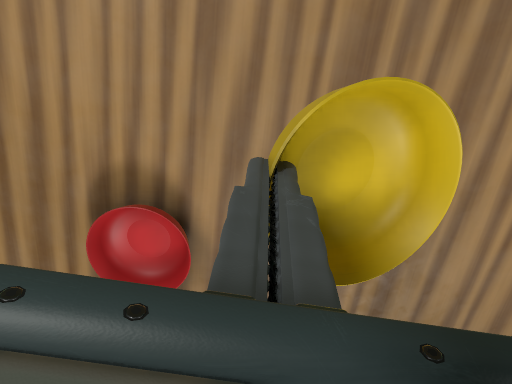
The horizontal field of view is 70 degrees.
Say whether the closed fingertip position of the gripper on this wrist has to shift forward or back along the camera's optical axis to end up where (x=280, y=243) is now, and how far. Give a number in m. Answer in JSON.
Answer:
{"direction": "back", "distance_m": 0.085}

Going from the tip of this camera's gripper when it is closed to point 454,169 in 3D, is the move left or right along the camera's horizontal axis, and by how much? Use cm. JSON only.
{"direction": "right", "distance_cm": 11.4}

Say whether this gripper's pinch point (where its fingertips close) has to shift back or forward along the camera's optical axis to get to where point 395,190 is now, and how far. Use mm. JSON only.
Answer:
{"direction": "forward", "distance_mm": 45}

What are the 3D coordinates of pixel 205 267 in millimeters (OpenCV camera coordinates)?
(-86, 128, 617)

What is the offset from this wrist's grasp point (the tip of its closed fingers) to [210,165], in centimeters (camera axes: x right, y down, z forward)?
(-7.6, -3.2, 33.7)

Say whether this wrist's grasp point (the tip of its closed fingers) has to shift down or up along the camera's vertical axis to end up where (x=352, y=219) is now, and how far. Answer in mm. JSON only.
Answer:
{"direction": "down", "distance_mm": 27}

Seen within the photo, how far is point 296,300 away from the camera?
0.10m

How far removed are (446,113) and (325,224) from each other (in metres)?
0.10

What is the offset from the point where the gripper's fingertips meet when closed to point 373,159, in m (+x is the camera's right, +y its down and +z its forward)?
(0.072, -0.015, 0.038)

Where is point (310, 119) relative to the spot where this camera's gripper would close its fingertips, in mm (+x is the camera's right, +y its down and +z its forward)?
(24, -35, 5)

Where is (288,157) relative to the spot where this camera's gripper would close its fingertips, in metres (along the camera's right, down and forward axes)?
(0.012, -0.014, 0.013)

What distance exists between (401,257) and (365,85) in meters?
0.12

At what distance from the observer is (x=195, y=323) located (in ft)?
0.23

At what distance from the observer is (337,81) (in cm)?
48.8

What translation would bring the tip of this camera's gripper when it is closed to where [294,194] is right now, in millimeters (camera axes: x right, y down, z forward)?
(9, 9, -47)

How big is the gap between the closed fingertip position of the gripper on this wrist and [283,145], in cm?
3.4

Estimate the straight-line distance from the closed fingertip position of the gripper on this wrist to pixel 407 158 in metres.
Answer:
0.10

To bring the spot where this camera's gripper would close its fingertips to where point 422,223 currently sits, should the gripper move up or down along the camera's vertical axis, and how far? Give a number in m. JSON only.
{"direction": "down", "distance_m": 0.028}

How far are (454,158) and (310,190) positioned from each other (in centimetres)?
8.9

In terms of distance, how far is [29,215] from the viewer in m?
0.60
